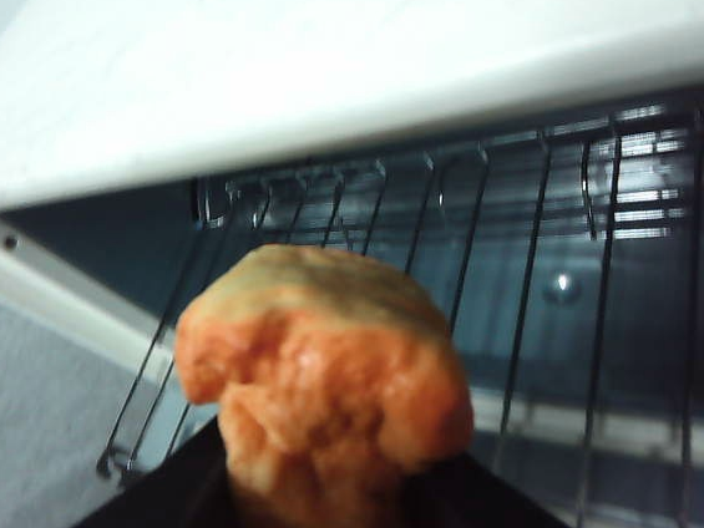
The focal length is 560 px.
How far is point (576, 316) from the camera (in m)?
0.23
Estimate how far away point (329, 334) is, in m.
0.08
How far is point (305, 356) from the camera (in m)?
0.08
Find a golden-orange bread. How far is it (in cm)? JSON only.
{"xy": [325, 358], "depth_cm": 7.8}
